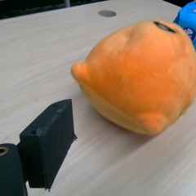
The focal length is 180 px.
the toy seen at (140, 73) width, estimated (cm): 12.6
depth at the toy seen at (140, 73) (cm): 15.8
